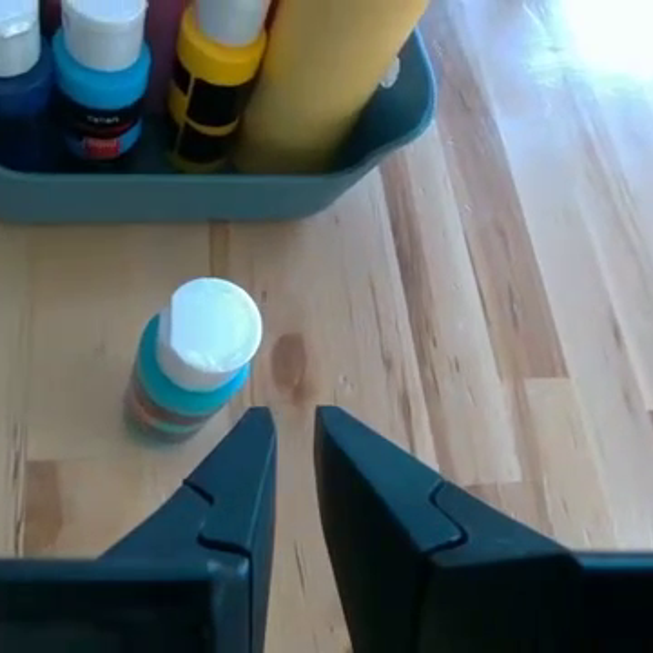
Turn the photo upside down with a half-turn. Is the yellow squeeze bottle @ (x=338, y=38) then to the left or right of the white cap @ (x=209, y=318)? Left.
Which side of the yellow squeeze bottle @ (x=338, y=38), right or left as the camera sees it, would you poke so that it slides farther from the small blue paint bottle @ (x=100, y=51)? Left.
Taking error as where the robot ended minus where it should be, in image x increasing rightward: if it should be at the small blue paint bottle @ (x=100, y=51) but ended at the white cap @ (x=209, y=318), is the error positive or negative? Positive.
